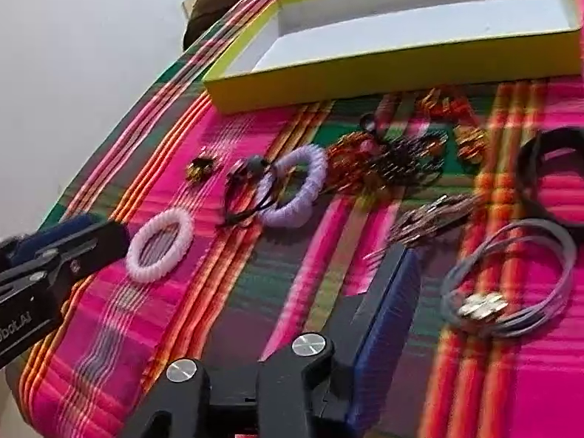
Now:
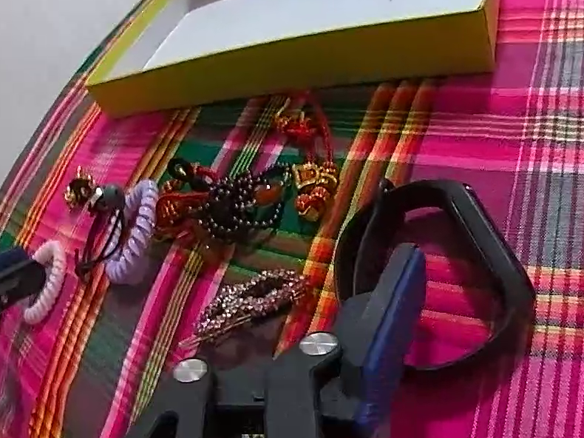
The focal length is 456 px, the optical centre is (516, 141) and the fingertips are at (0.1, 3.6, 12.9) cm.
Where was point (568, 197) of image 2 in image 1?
out of view
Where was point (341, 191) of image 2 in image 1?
[491, 147]
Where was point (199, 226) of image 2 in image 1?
[370, 174]
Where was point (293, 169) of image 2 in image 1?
[450, 133]
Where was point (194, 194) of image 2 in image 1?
[364, 152]
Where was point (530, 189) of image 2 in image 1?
out of view
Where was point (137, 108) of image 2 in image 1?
[252, 105]
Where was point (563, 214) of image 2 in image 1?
out of view
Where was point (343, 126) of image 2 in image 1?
[478, 108]
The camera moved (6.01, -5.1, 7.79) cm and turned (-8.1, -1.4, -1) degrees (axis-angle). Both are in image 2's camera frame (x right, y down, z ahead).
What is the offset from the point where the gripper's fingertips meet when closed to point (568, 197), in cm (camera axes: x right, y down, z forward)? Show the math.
Match in image 1: out of view, so can't triangulate
Depth ≈ 15.4 cm
Right of the camera = (x − centre x) × depth / focal length = (568 − 516) × 15.4 / 456 = 1.8 cm
Down from the camera = (y − centre y) × depth / focal length = (197 − 141) × 15.4 / 456 = 1.9 cm
Offset = (right, down, depth) − fingertips = (1.8, 1.9, 15.4) − (0.1, 3.6, 12.9) = (1.7, -1.7, 2.5) cm
Between the fingers? no
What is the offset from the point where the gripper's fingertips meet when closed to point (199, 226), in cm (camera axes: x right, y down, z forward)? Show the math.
Match in image 1: (370, 174)
Lens distortion: too large to triangulate
Depth ≈ 15.2 cm
Right of the camera ≈ -13.1 cm
Down from the camera ≈ 3.5 cm
Offset = (right, down, depth) − fingertips = (-13.1, 3.5, 15.2) − (0.1, 3.6, 12.9) = (-13.2, -0.1, 2.3) cm
Between the fingers? no
